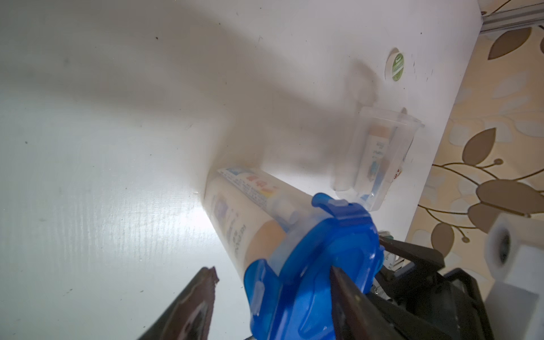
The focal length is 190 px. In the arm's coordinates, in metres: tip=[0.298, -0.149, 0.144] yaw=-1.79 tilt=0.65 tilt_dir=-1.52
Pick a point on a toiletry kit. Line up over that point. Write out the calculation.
Toiletry kit: pixel (235, 212)
Where the gripper would land: (271, 276)
Offset right in the picture ~ 0.008 m (as if seen from straight overhead; perspective puts the point's pixel left of the landing spot)
Offset up in the picture ~ 0.007 m
Picture right, in the arm's axes = (cos(yaw), sin(yaw)) = (cos(-1.79), sin(-1.79)) = (-0.217, -0.976)
Picture up, in the arm's axes = (-sin(yaw), cos(yaw)) = (0.976, -0.217)
Move = offset right * picture right + offset up * picture up = 0.008 * (-0.217, -0.976) + 0.007 * (0.976, -0.217) = (0.005, -0.009) m
New position = tip + move = (0.298, -0.149) + (0.005, -0.009) = (0.303, -0.158) m
Distance to move = sqrt(0.005**2 + (-0.009)**2) = 0.010 m
Lined up before the move (within 0.02 m)? 0.010 < 0.02, so yes
